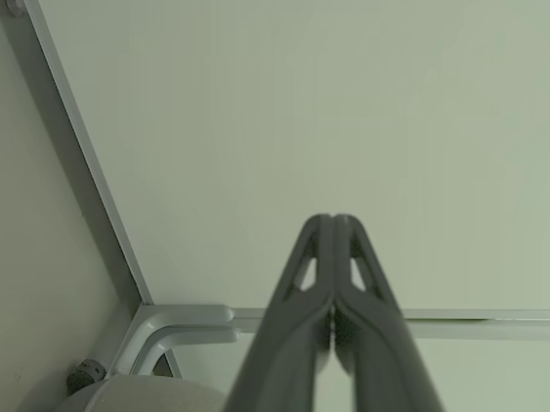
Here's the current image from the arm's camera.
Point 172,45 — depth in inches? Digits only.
25.5
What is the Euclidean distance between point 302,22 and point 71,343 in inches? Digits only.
25.7
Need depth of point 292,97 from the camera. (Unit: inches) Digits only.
26.2
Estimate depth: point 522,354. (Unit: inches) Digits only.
35.7
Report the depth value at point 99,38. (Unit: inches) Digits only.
25.9
